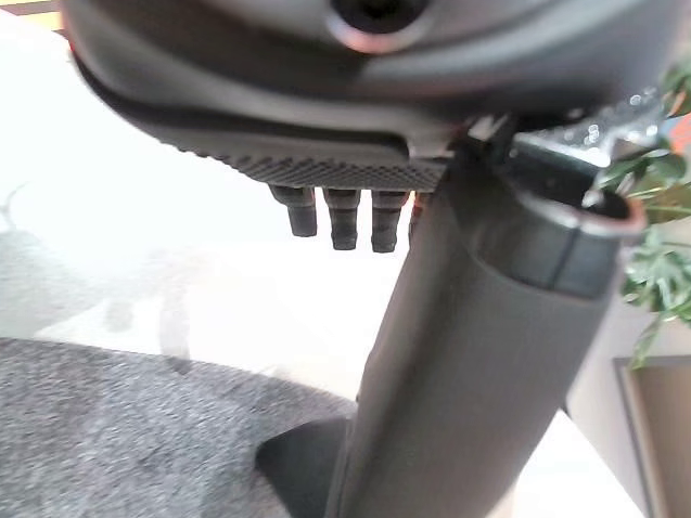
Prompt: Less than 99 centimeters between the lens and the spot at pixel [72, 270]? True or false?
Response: True

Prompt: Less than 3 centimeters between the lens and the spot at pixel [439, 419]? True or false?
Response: False

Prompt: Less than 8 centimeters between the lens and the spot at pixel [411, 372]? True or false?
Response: True

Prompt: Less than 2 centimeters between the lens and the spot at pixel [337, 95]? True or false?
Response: False

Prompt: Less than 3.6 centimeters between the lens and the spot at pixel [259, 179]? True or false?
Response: False

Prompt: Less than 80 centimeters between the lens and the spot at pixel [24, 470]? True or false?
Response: True

